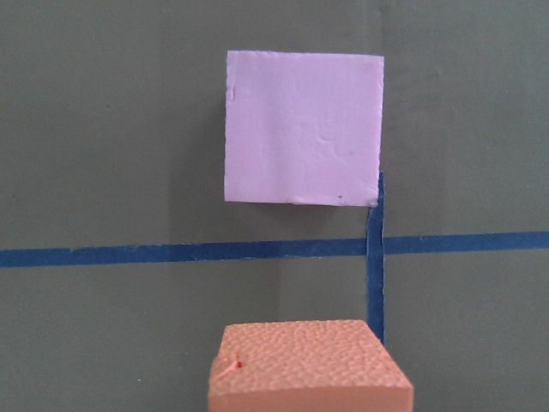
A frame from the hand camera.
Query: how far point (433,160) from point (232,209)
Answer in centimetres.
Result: around 11.5 cm
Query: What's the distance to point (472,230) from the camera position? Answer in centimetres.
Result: around 22.4 cm
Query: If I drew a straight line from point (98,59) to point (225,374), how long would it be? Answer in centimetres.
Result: around 17.8 cm
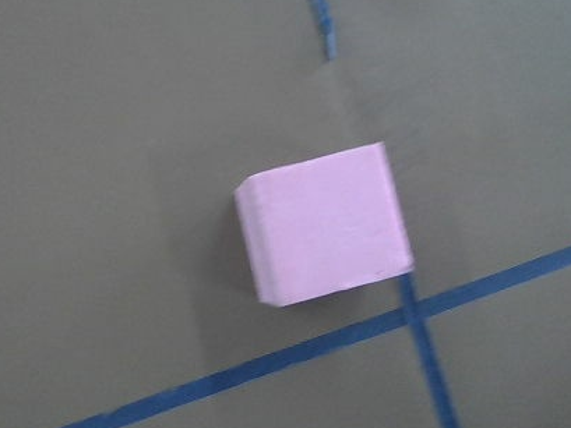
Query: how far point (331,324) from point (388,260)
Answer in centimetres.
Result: around 6.8 cm
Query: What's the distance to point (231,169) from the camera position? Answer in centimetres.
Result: around 34.8 cm
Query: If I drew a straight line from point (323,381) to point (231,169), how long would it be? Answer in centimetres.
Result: around 12.2 cm
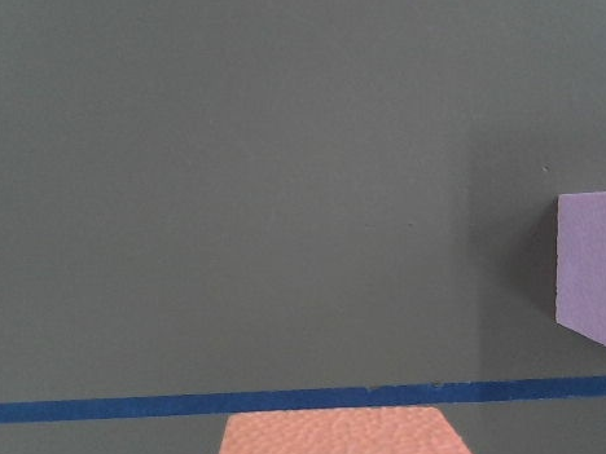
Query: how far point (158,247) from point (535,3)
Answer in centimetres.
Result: around 21.1 cm
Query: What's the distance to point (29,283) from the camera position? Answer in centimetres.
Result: around 29.2 cm
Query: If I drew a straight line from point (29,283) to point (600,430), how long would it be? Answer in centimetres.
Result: around 28.3 cm
